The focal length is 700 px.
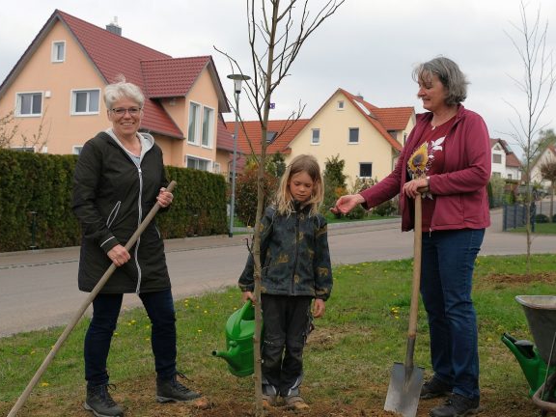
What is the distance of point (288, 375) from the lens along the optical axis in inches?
156

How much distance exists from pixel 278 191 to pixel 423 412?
4.81 ft

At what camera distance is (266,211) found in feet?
13.0

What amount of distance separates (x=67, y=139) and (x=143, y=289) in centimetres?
2598

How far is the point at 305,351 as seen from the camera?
5.36 metres

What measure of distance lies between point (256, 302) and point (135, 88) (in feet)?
4.76

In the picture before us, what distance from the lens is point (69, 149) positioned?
28.2 m

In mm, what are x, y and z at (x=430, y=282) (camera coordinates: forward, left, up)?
(3941, -872, -421)

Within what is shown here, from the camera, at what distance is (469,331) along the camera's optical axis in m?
3.64

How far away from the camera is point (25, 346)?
6118 millimetres

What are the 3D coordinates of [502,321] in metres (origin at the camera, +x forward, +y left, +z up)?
(6.12, -2.00, -1.01)

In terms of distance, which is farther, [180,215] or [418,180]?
[180,215]

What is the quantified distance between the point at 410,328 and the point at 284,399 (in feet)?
2.72

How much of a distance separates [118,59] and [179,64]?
98.6 inches

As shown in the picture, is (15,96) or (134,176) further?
(15,96)

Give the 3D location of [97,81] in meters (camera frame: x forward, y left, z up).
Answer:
(27.77, 7.07, 4.99)

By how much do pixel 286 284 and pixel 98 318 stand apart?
102cm

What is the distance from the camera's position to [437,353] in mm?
4071

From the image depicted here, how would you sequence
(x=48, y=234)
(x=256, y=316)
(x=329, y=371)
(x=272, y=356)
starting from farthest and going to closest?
(x=48, y=234) → (x=329, y=371) → (x=272, y=356) → (x=256, y=316)

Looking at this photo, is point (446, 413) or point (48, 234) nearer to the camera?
point (446, 413)

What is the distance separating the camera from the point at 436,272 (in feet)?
12.8

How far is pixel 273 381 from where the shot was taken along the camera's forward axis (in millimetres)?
3988

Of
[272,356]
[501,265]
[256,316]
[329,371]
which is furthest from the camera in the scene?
[501,265]
